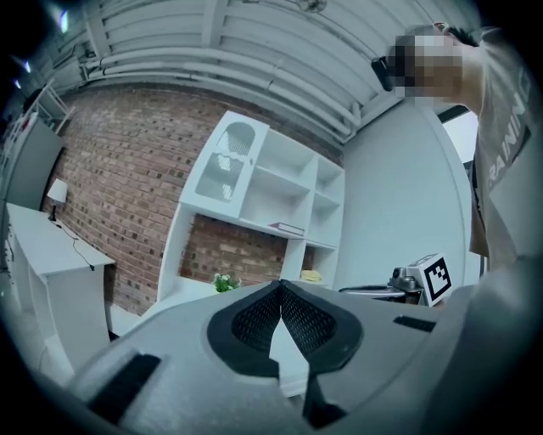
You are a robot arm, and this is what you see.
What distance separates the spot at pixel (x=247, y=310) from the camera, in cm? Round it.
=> About 6 cm from the camera.
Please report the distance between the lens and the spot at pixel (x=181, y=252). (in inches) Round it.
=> Around 29 in.
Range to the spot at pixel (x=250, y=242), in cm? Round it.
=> 91 cm or so.
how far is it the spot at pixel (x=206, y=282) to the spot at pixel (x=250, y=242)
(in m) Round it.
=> About 0.42 m apart.
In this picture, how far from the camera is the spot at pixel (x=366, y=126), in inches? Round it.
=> About 45 in.
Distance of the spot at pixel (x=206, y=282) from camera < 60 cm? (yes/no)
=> no
